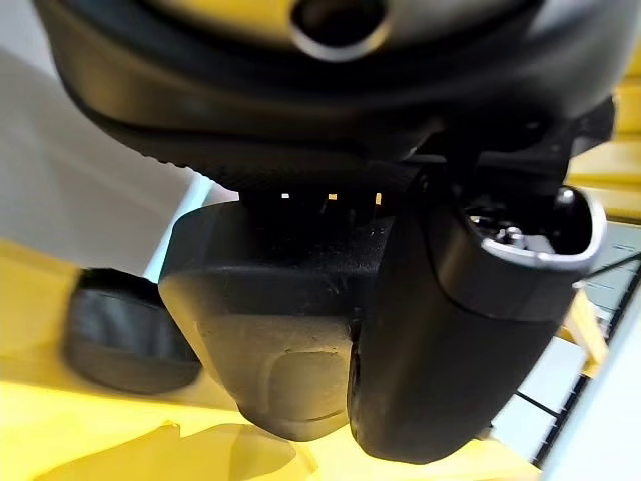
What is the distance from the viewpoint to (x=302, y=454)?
318 mm

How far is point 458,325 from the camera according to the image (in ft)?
0.210

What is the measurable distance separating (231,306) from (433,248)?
7.1 cm

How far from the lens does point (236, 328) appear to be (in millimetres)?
108

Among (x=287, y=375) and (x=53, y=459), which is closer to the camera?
(x=287, y=375)

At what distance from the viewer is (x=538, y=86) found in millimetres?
43

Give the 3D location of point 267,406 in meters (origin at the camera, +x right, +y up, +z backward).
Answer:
(-0.031, -0.070, -0.142)

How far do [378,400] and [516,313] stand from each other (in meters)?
0.047

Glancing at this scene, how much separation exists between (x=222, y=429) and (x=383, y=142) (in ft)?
1.053

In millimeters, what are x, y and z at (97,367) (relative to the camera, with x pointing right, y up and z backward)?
(-209, -99, -269)

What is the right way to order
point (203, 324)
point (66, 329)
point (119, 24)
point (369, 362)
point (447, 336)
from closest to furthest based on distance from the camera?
point (119, 24) → point (447, 336) → point (369, 362) → point (203, 324) → point (66, 329)

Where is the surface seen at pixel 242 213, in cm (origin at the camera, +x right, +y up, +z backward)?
(-3.2, 1.4, -10.7)

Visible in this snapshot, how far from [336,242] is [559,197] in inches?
2.30

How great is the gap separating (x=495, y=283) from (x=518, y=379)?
0.034m

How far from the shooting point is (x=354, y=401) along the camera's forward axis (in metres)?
0.102

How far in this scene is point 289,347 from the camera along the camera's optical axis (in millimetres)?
112

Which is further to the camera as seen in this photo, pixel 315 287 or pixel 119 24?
pixel 315 287

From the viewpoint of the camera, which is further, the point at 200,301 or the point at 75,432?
the point at 75,432

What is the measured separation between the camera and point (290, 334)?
0.107 m

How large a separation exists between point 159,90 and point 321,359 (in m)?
0.098

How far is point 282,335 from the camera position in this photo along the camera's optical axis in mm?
107

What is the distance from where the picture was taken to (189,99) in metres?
0.047

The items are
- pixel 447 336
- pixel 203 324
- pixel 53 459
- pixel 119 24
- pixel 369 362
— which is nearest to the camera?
pixel 119 24
